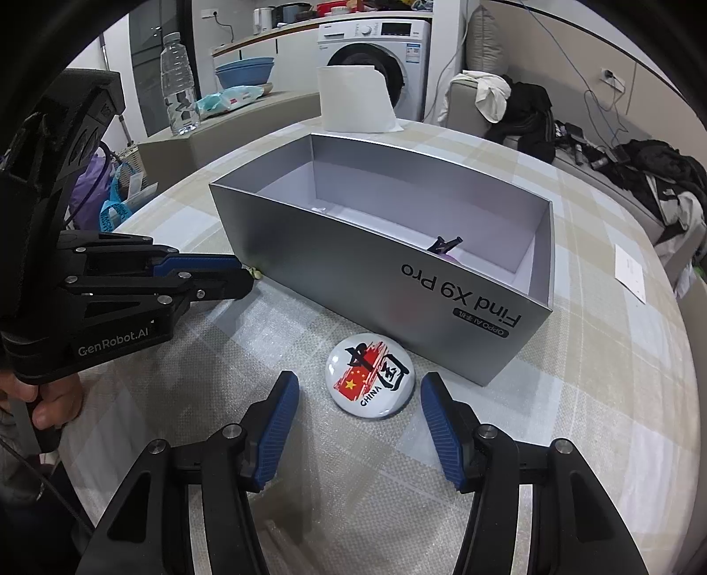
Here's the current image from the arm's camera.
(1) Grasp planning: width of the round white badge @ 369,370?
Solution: 1.6 in
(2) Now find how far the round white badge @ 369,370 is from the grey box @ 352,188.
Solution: 5.7 in
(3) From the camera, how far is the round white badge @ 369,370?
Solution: 4.9 in
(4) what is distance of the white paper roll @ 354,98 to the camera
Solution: 13.1 in
